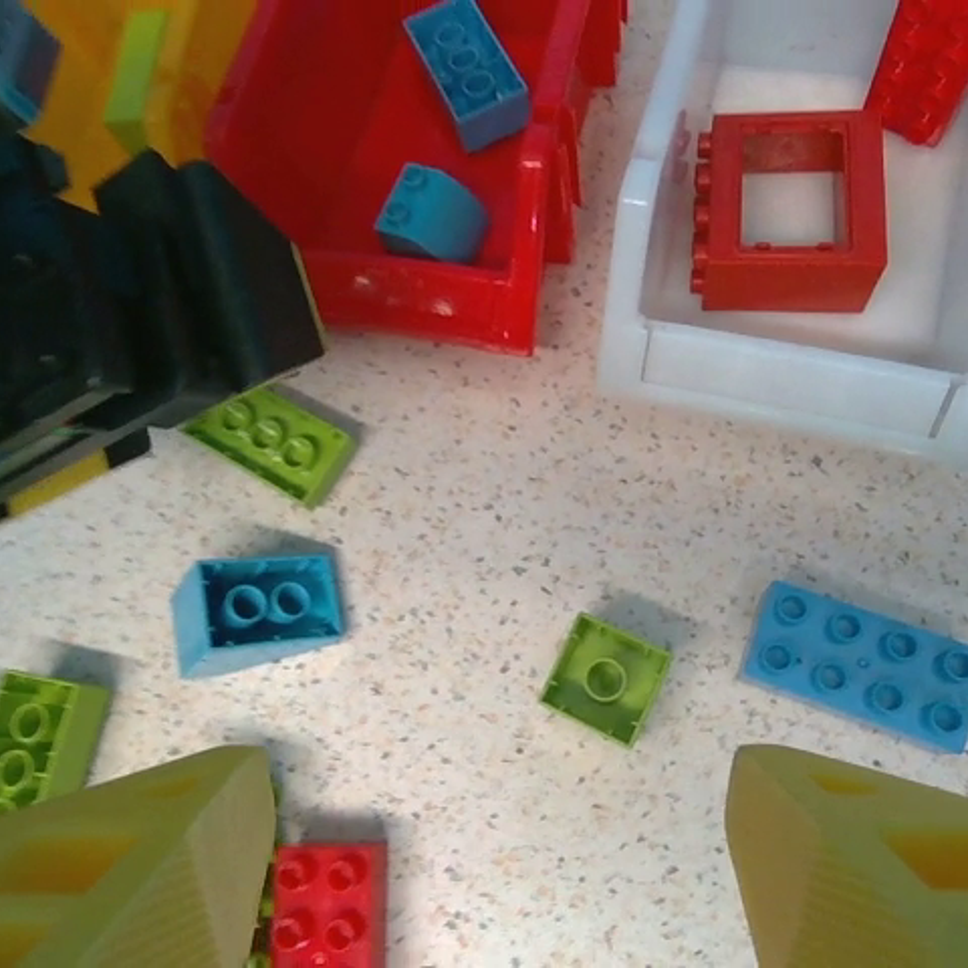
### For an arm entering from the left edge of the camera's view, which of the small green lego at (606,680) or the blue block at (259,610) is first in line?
the blue block

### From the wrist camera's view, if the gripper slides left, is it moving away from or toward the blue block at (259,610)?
toward

